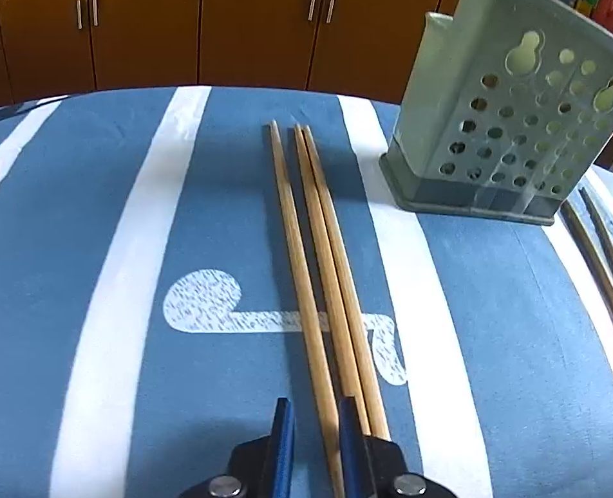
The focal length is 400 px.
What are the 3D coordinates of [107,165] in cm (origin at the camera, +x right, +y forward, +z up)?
(-12.0, 21.5, 5.5)

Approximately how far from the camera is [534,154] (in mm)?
197

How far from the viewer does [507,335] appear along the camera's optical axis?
0.550ft

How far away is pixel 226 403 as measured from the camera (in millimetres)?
128

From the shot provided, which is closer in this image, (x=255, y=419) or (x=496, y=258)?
(x=255, y=419)

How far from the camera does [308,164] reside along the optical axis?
23.1cm

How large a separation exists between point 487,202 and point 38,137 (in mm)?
310

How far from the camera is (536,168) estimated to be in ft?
0.68

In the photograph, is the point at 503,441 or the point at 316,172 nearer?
the point at 503,441

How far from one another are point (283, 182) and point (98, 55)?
1298 mm

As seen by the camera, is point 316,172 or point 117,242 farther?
point 316,172

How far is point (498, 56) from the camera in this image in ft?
0.50

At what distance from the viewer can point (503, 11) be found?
0.433ft

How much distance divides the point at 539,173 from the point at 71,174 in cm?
28.1

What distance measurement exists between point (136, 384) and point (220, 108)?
21.3 cm

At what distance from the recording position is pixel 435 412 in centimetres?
13.6

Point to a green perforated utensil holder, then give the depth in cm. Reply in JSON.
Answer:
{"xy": [518, 132], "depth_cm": 18.6}

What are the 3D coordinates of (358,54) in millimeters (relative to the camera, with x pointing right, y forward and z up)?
(170, 1223, 668)
